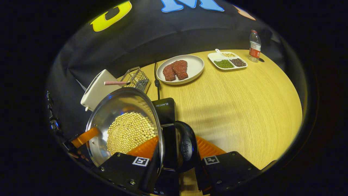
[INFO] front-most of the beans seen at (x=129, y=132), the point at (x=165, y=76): beans seen at (x=129, y=132)
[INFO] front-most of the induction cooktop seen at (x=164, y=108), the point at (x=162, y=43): induction cooktop seen at (x=164, y=108)
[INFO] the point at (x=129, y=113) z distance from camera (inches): 8
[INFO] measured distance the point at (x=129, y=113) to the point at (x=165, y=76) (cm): 21
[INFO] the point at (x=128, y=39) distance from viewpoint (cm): 31
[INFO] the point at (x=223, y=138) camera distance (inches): 7
